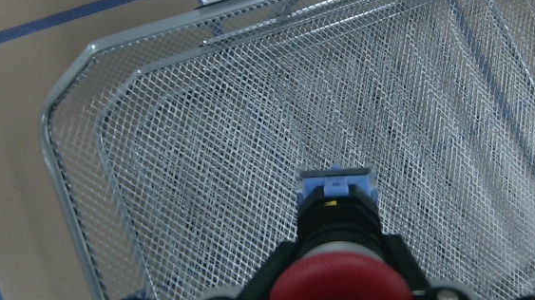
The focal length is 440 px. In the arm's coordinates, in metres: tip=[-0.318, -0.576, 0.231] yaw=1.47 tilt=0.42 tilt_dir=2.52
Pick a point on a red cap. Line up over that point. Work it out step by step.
Red cap: pixel (343, 290)
Going straight down, the gripper lands at: (336, 261)
Gap right in the image ≈ -0.010 m
Gap up in the image ≈ -0.003 m
Image right, in the arm's axes = (cos(yaw), sin(yaw)) = (cos(1.47), sin(1.47)) = (0.101, 0.995)
Image up, in the arm's axes = (-sin(yaw), cos(yaw)) = (-0.995, 0.101)
Move = gap right × image right + gap up × image up = -0.010 × (0.101, 0.995) + (-0.003) × (-0.995, 0.101) = (0.002, -0.010) m
Goal = tip + move = (-0.318, -0.576) + (0.002, -0.010) = (-0.316, -0.586) m
Distance to move = √(0.002² + (-0.010)²) = 0.010 m
Lined up already (within 0.02 m)? 0.010 < 0.02, so yes
